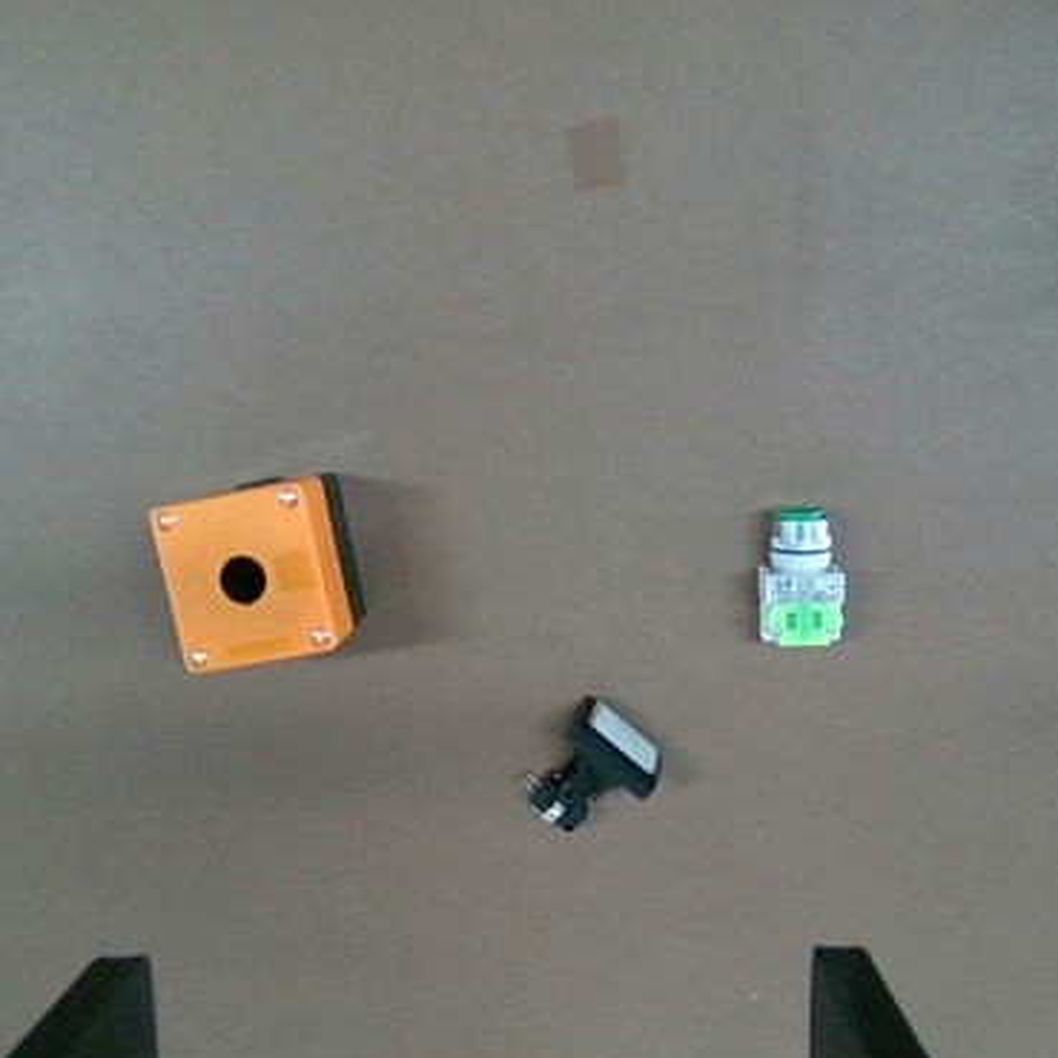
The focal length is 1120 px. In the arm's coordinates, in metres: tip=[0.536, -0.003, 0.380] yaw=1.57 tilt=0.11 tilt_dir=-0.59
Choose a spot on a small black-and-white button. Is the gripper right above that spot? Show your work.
Small black-and-white button: at (597, 758)
Going straight down, the gripper lands at: (587, 541)
Gap right in the image ~ 0.005 m
Gap up in the image ~ -0.100 m
Image right, in the arm's axes = (cos(yaw), sin(yaw)) = (cos(1.57), sin(1.57)) = (0.001, 1.000)
Image up, in the arm's axes = (-sin(yaw), cos(yaw)) = (-1.000, 0.001)
Move = gap right * image right + gap up * image up = 0.005 * (0.001, 1.000) + (-0.100) * (-1.000, 0.001) = (0.100, 0.005) m
Target = tip + move = (0.536, -0.003) + (0.100, 0.005) = (0.636, 0.002) m
Length of the move = sqrt(0.100**2 + 0.005**2) = 0.100 m
Lined up (within 0.02 m)? 0.100 >= 0.02, so no
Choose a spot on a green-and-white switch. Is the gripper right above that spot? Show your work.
Green-and-white switch: at (795, 577)
Going straight down, the gripper lands at: (587, 541)
Gap right in the image ~ 0.099 m
Gap up in the image ~ -0.015 m
Image right, in the arm's axes = (cos(yaw), sin(yaw)) = (cos(1.57), sin(1.57)) = (0.001, 1.000)
Image up, in the arm's axes = (-sin(yaw), cos(yaw)) = (-1.000, 0.001)
Move = gap right * image right + gap up * image up = 0.099 * (0.001, 1.000) + (-0.015) * (-1.000, 0.001) = (0.015, 0.099) m
Target = tip + move = (0.536, -0.003) + (0.015, 0.099) = (0.551, 0.096) m
Length of the move = sqrt(0.015**2 + 0.099**2) = 0.100 m
Lined up (within 0.02 m)? 0.100 >= 0.02, so no
